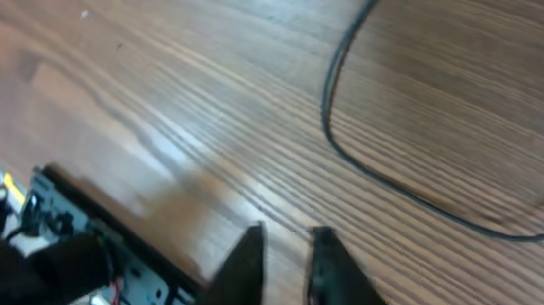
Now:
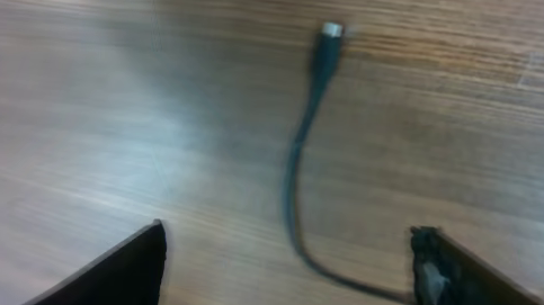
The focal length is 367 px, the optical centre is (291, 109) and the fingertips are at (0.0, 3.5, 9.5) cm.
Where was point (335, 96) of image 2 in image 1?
out of view
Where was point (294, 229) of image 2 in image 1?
[326, 102]
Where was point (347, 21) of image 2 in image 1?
out of view
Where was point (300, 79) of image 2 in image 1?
out of view
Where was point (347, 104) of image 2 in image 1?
[400, 0]
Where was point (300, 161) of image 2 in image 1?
[352, 42]
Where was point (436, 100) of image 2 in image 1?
[464, 6]
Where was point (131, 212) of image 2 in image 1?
[204, 69]
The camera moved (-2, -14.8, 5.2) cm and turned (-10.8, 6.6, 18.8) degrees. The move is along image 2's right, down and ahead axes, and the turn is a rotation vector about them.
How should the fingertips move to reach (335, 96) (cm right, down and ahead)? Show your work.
Match in image 1: out of view, so can't triangulate
Depth by eye ~ 21.2 cm
Right of the camera = (x - centre x) * depth / focal length = (335 - 291) * 21.2 / 367 = 2.5 cm
Down from the camera = (y - centre y) * depth / focal length = (96 - 109) * 21.2 / 367 = -0.8 cm
Offset = (right, down, depth) - fingertips = (2.5, -0.8, 21.2) - (0.0, 3.5, 9.5) = (2.5, -4.3, 11.7) cm
If I closed now, would that point be between the fingertips? no
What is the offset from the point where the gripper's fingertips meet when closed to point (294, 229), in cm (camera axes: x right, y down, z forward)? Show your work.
Match in image 1: (326, 102)
Lens distortion: small
Without the rotation = (326, 102) rotated by (10.8, -6.6, -18.8) degrees = (269, 29)
Disparity in y = 29 - 229 = -200 px
Pixels from centre = 29 - 109 = -80 px
Depth = (focal length * move down - pixels from centre * move ahead) / disparity = (367 * (-14.8) - (-80) * 5.2) / (-200) = (-5431.6 - (-416)) / (-200) = -5015.6 / (-200) = 25.1 cm
Right of the camera = (x - centre x) * depth / focal length = (294 - 291) * 25.1 / 367 = 0.2 cm
Down from the camera = (y - centre y) * depth / focal length = (229 - 109) * 25.1 / 367 = 8.2 cm
Offset = (right, down, depth) - fingertips = (0.2, 8.2, 25.1) - (0.0, 3.5, 9.5) = (0.2, 4.7, 15.6) cm
If I closed now, would that point be between the fingertips? no
